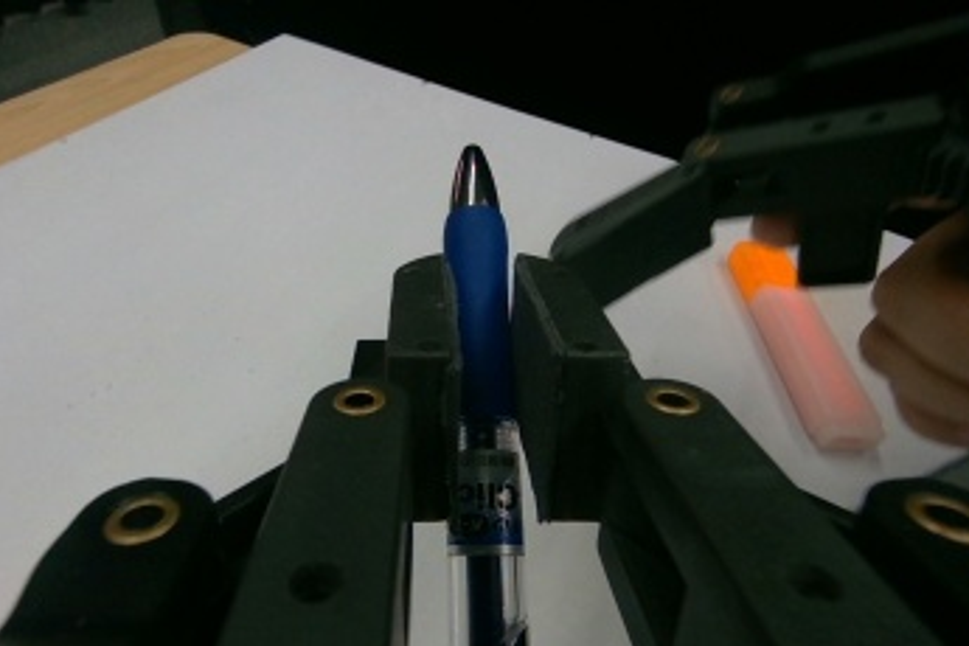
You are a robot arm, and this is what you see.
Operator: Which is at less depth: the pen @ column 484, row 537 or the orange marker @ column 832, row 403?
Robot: The pen
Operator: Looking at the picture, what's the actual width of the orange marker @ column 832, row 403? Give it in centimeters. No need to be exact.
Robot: Roughly 3 cm
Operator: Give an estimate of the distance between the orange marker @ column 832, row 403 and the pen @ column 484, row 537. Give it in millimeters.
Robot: Roughly 215 mm
